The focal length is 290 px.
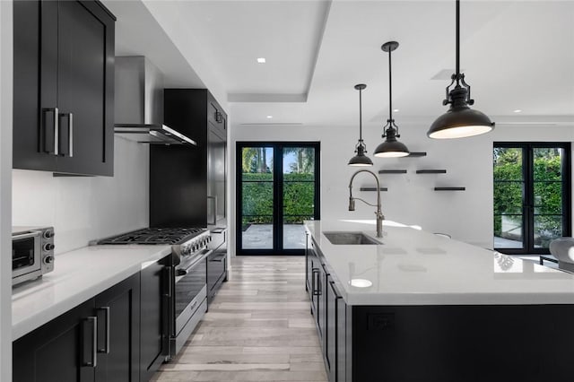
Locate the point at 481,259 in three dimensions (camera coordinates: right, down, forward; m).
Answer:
(1.11, 0.39, 1.68)

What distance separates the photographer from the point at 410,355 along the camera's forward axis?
3.86ft

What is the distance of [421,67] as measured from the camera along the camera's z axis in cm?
296

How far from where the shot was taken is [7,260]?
0.72 m

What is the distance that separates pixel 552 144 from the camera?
20.5 ft

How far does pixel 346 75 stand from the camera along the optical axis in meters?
3.21

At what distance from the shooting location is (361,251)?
1.89m

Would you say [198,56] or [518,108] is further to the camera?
[518,108]

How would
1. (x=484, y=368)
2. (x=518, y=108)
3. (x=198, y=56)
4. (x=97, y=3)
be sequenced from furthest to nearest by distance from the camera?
(x=518, y=108) → (x=198, y=56) → (x=97, y=3) → (x=484, y=368)

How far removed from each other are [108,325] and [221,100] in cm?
318

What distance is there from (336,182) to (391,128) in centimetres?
341

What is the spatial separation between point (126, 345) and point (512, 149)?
24.8ft

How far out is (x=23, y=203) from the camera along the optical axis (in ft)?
5.41

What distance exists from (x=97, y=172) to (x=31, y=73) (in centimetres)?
60

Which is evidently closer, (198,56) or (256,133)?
(198,56)

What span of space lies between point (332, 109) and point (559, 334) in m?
4.01

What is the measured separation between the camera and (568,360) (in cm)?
118

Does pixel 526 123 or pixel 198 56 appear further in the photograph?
pixel 526 123

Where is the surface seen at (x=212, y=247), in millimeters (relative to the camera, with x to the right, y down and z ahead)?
(-837, 626, 3295)

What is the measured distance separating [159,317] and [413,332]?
1.70 meters

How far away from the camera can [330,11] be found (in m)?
2.02

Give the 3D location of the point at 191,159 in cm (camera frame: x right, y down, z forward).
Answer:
(-104, -35, 322)

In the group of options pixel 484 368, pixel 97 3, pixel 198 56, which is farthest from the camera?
pixel 198 56
